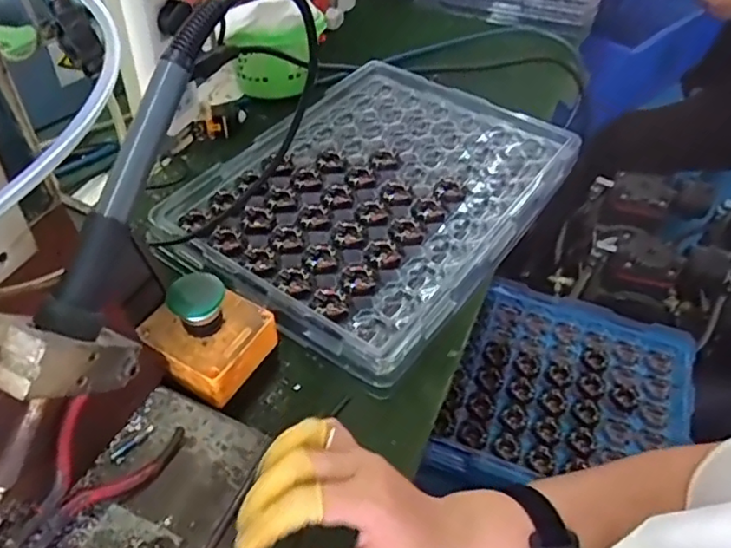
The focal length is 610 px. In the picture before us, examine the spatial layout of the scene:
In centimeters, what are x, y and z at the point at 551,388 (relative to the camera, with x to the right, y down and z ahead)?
(22.2, 13.8, 74.2)

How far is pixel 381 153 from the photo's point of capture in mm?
634

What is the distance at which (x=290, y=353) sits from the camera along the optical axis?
491 millimetres

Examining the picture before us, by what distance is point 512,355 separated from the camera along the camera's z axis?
0.770m

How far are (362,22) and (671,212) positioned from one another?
1.980ft

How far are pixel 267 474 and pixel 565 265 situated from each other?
2.840 feet

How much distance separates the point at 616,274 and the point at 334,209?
513mm

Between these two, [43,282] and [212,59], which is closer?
[43,282]

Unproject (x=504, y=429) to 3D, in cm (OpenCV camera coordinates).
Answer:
(15.7, 17.7, 70.1)

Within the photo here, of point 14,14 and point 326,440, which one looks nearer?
point 326,440

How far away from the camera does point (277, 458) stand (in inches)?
13.57

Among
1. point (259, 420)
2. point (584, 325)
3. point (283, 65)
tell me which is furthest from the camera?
point (584, 325)

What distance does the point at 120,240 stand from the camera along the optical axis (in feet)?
0.729

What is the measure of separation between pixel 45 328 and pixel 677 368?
2.488ft

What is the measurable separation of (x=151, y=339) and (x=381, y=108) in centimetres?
40.9

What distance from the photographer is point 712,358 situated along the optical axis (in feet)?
3.136

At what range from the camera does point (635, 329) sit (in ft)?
2.615

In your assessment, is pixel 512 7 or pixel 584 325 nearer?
pixel 584 325

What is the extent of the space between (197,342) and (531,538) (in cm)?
25.2

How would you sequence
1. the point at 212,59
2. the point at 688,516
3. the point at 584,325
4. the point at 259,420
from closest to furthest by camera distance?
the point at 688,516 → the point at 259,420 → the point at 212,59 → the point at 584,325

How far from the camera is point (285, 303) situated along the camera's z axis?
480 millimetres

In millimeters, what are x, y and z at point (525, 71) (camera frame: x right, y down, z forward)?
(225, -286, 874)

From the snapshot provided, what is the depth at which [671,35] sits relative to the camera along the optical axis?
1166 mm
